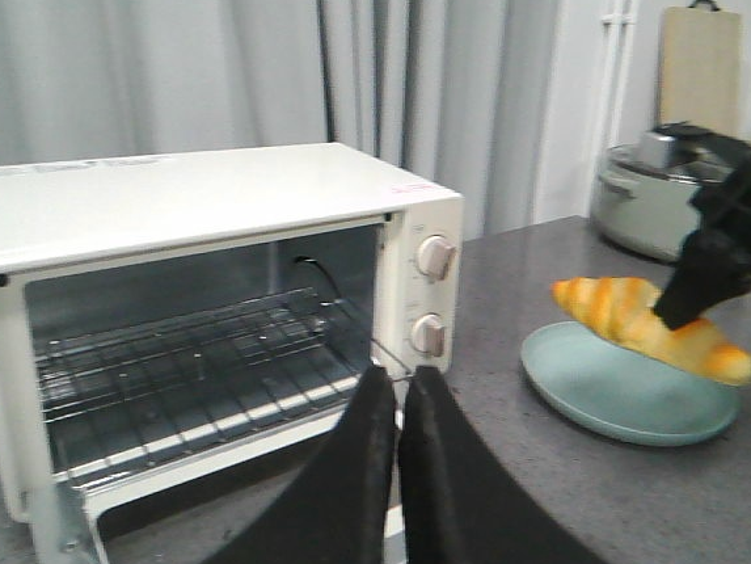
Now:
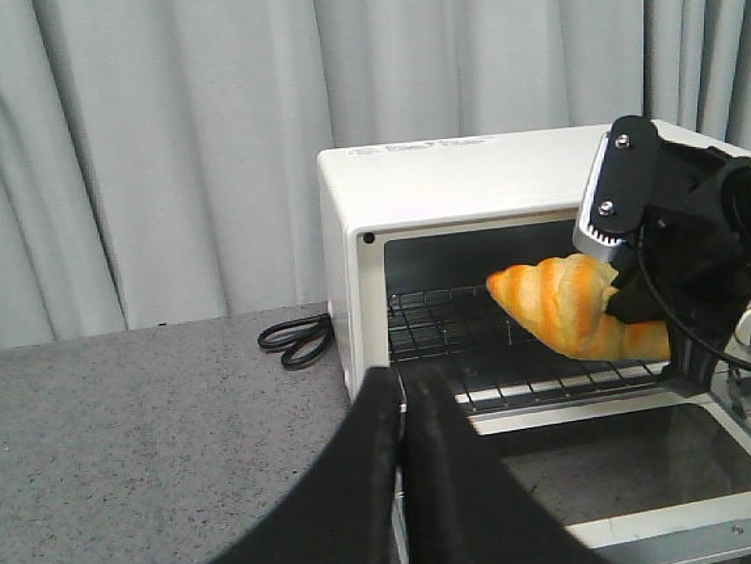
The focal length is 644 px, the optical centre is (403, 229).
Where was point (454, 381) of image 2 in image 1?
[128, 433]
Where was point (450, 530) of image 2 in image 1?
on the gripper
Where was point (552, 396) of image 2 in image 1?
[238, 432]
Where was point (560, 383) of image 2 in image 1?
[247, 416]
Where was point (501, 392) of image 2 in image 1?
[183, 437]
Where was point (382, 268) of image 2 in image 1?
[23, 314]
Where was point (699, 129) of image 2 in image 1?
[377, 151]
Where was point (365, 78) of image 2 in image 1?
[9, 83]
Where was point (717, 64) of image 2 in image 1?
[389, 93]
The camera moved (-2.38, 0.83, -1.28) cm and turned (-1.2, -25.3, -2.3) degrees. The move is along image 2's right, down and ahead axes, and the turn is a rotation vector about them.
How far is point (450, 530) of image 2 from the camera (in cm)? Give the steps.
In image 1: it moves with the camera, so can't triangulate
Depth ≈ 6.6 cm
